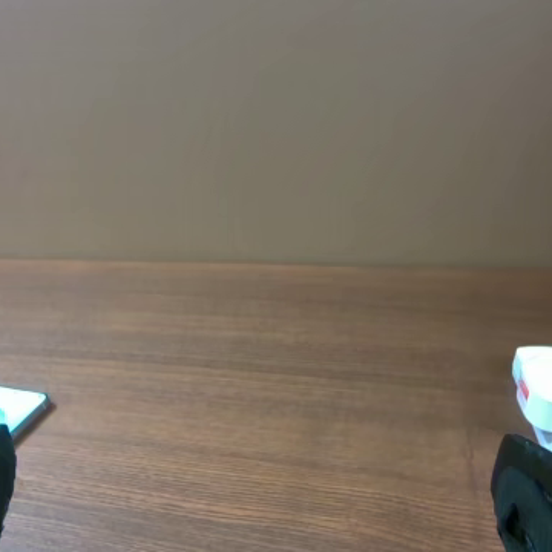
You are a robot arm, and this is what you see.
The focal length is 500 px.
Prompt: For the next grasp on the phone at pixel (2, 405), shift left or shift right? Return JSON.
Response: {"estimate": "left"}

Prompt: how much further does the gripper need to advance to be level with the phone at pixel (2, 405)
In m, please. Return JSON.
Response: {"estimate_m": 0.247}

